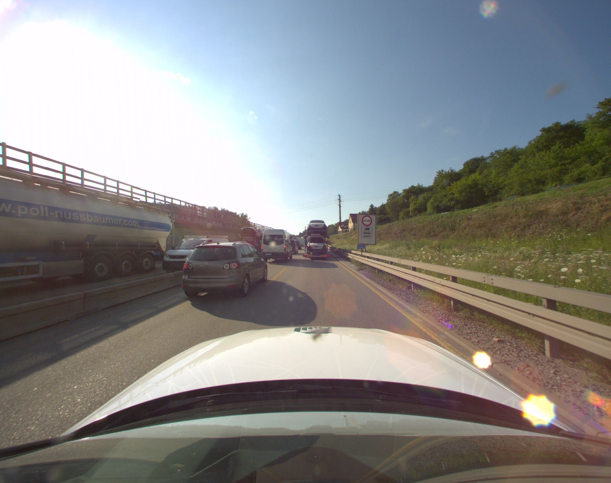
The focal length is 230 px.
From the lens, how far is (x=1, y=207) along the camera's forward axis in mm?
6559

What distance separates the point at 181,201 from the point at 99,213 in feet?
61.9

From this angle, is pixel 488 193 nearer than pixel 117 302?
No

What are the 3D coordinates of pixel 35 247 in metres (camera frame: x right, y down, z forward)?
(-9.27, 0.26, 7.72)

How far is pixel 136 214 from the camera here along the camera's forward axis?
11.6 m

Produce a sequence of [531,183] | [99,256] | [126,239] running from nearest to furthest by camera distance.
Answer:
[99,256], [126,239], [531,183]

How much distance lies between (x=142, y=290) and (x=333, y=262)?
43.1 ft

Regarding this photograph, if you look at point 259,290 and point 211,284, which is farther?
point 259,290

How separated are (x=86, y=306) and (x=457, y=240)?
2912 centimetres

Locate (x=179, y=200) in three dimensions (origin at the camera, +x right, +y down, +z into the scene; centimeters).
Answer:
(-1509, -456, 2638)

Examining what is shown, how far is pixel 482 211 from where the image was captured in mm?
28735

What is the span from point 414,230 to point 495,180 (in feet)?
93.5

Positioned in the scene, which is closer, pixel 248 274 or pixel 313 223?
pixel 248 274

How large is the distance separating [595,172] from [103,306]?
5779 centimetres

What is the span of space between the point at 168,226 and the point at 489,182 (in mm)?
65219

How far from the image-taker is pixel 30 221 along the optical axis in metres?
7.16

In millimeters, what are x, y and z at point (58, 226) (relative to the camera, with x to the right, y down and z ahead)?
(-8759, -471, 7961)

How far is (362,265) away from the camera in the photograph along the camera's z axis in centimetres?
1351

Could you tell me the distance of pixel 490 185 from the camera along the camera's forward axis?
164ft

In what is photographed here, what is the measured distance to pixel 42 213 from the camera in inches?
291

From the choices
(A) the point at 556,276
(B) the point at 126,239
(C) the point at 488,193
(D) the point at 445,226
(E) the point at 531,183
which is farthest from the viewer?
(C) the point at 488,193

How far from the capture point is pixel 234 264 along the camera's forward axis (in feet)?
19.6

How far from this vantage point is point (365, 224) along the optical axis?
49.7ft
